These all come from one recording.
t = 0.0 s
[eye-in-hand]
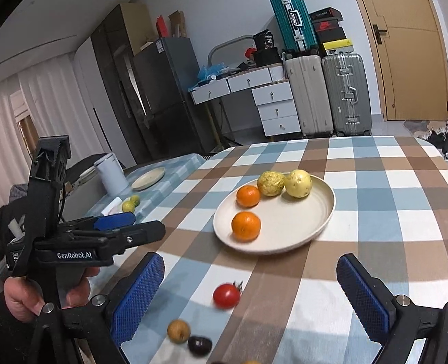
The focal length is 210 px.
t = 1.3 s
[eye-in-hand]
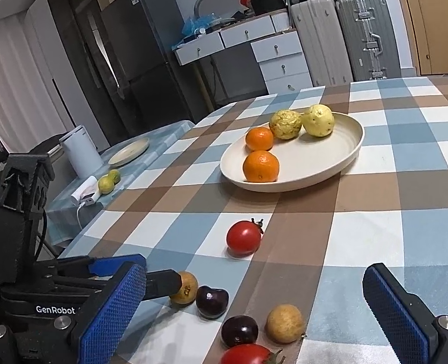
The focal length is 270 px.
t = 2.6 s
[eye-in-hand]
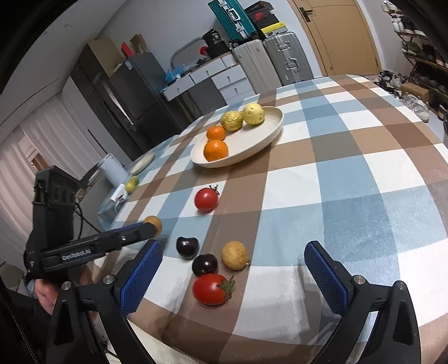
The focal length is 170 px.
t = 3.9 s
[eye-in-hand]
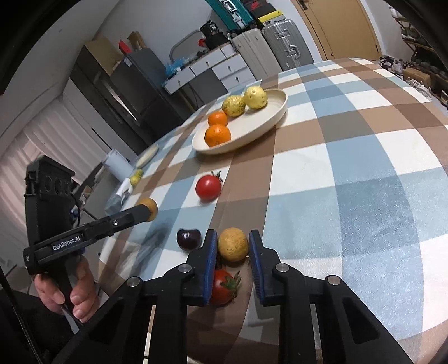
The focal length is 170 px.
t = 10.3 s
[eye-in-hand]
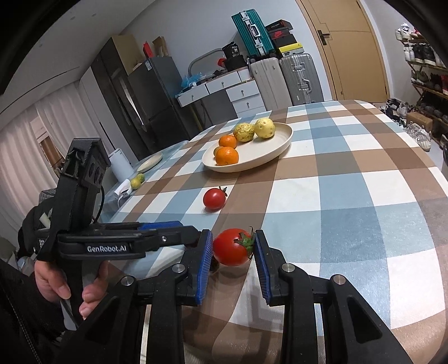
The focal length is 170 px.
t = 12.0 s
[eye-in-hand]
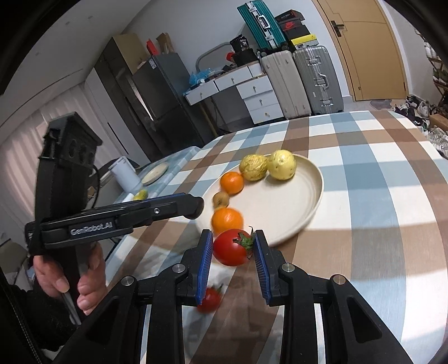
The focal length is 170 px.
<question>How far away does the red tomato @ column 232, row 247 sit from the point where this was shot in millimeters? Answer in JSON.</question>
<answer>{"value_mm": 113}</answer>
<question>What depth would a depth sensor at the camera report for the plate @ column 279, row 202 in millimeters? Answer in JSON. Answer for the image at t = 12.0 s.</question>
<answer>{"value_mm": 246}</answer>
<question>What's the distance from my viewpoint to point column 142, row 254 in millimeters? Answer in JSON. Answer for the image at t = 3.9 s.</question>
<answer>{"value_mm": 222}</answer>
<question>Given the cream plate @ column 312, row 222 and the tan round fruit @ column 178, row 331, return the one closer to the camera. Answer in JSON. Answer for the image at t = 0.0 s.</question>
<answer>{"value": "tan round fruit"}</answer>
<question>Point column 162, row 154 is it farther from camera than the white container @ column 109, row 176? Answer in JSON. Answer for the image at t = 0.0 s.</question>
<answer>{"value": true}</answer>
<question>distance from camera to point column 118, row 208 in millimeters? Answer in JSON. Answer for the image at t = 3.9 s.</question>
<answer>{"value_mm": 877}</answer>
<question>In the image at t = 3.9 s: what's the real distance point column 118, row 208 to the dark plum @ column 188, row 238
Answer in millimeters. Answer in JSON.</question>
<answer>{"value_mm": 962}</answer>
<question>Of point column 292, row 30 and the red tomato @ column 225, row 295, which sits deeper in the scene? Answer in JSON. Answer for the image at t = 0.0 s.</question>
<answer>{"value": "point column 292, row 30"}</answer>
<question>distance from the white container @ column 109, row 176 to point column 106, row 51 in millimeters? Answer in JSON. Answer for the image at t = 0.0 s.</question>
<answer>{"value_mm": 2342}</answer>
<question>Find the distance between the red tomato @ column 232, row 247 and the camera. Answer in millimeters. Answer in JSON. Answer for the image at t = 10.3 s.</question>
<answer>{"value_mm": 115}</answer>
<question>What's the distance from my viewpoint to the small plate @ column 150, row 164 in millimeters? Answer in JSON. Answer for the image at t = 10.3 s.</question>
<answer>{"value_mm": 970}</answer>
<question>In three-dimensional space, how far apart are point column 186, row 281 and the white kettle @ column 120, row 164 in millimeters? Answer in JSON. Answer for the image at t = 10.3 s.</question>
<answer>{"value_mm": 1240}</answer>
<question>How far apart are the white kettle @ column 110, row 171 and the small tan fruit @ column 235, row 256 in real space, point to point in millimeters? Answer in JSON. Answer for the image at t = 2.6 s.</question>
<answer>{"value_mm": 1198}</answer>
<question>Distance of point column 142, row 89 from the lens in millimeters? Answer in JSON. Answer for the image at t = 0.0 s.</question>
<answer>{"value_mm": 2250}</answer>
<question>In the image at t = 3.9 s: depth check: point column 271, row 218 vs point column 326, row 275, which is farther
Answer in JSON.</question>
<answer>{"value": "point column 271, row 218"}</answer>
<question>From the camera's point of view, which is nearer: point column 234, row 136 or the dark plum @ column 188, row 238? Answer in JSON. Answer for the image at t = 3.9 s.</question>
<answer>{"value": "dark plum @ column 188, row 238"}</answer>
